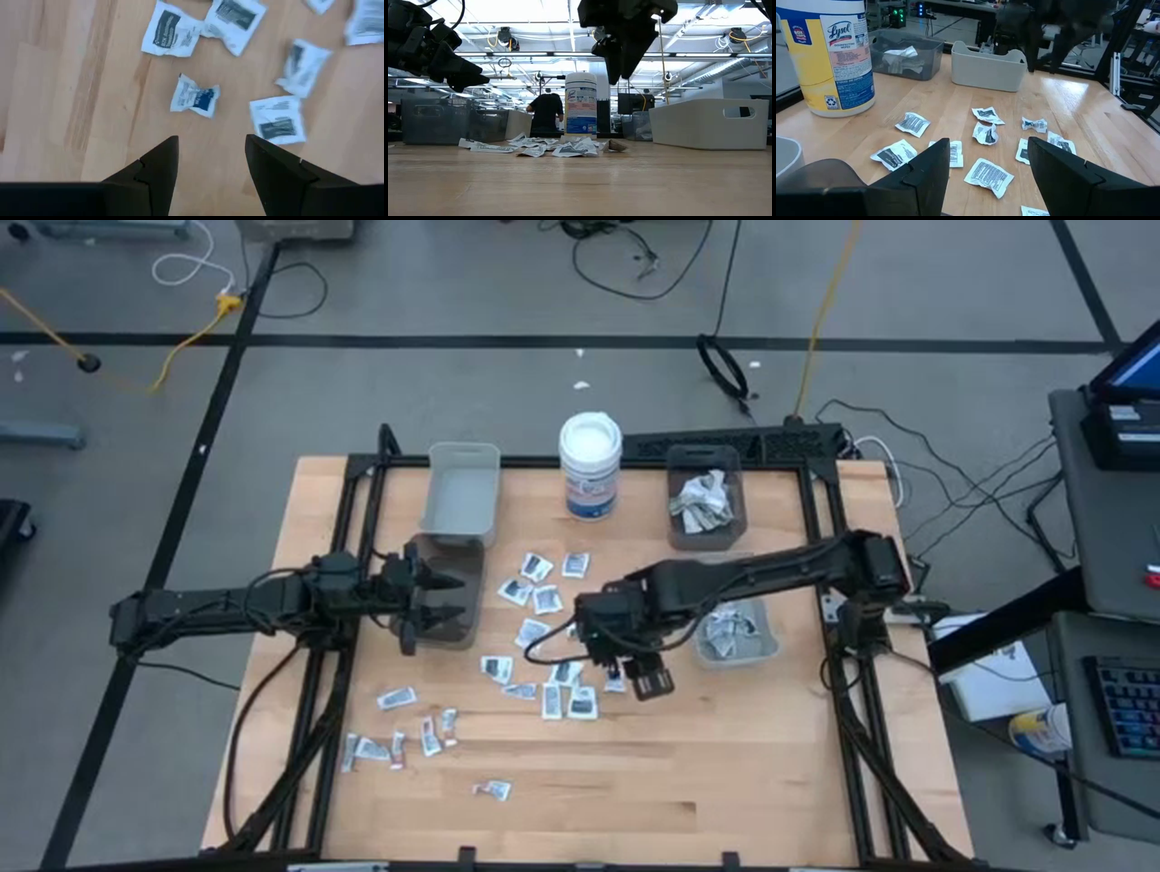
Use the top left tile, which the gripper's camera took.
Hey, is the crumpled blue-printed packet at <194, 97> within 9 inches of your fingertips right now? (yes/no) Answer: Yes
